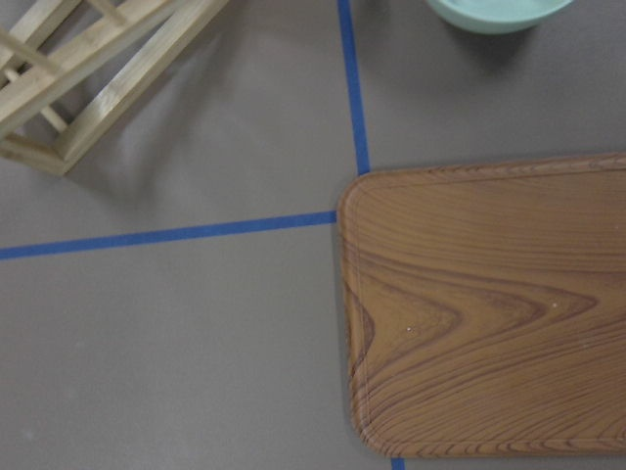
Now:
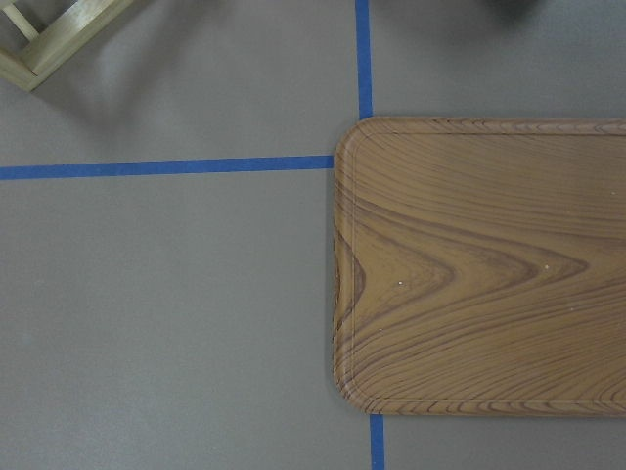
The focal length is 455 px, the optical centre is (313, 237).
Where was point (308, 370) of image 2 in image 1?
[327, 418]
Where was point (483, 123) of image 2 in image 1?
[477, 169]
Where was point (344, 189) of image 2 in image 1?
[348, 243]
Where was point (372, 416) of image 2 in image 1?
[393, 460]
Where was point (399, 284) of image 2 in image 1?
[407, 330]
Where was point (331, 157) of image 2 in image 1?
[334, 212]
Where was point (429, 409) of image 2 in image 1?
[448, 451]
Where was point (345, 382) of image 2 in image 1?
[363, 427]
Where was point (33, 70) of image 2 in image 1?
[64, 158]
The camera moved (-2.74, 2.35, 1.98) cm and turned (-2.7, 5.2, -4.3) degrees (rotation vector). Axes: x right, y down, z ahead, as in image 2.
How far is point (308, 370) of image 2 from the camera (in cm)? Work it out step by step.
In image 1: (327, 418)
Lens distortion: small
Without the rotation = (327, 418) rotated by (2.7, -5.2, 4.3) degrees = (273, 393)
Shift in x = 273 - 308 = -35 px
Pixels from centre = 273 - 313 = -40 px
Depth = (focal length × move right - pixels from centre × move ahead) / shift = (455 × (-2.74) - (-40) × 1.98) / (-35) = (-1246.7 - (-79.2)) / (-35) = -1167.5 / (-35) = 33.4 cm
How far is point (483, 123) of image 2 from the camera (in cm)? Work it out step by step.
In image 1: (477, 169)
Lens distortion: small
Without the rotation = (477, 169) rotated by (2.7, -5.2, 4.3) degrees = (438, 160)
Shift in x = 438 - 483 = -45 px
Pixels from centre = 438 - 313 = 125 px
Depth = (focal length × move right - pixels from centre × move ahead) / shift = (455 × (-2.74) - 125 × 1.98) / (-45) = (-1246.7 - 247.5) / (-45) = -1494.2 / (-45) = 33.2 cm
